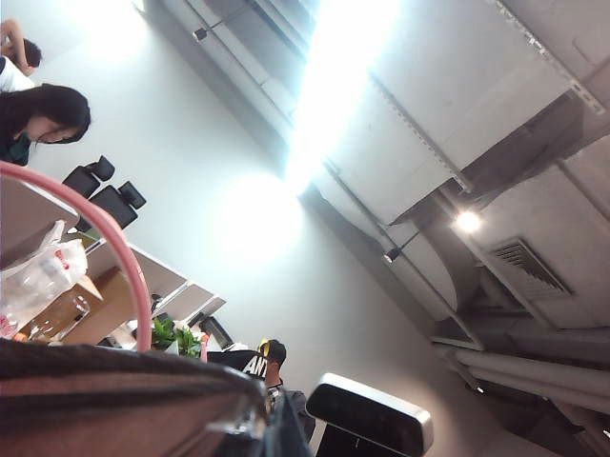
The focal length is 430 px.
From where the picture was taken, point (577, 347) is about 11 ft away.
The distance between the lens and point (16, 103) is 5 ft.
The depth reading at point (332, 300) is 16 ft.
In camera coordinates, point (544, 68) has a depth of 6 ft.
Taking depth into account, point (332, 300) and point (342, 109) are 8 ft apart.
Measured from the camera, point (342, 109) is 11 ft away.
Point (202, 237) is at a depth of 15 ft.
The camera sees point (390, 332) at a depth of 16 ft.
